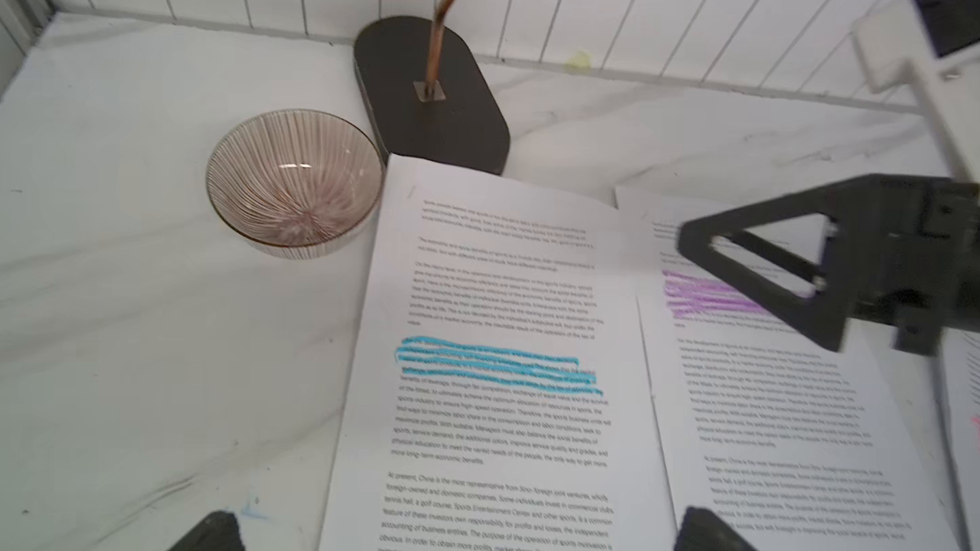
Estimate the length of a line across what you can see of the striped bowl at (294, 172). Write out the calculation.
True size ≈ 10.5 cm
Opposite edges: (248, 239), (342, 119)
Size in the image = √((342 − 248)² + (239 − 119)²) = 152 px
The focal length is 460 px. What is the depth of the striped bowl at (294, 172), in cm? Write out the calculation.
Distance from the camera = focal length × true size ÷ size in the image = 460 × 10.5 ÷ 152 = 31.8 cm
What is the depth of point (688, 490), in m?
0.30
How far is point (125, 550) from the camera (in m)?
0.24
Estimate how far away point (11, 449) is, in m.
0.25
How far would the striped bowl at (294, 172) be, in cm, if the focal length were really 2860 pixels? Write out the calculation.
Distance from the camera = focal length × true size ÷ size in the image = 2860 × 10.5 ÷ 152 = 197.6 cm
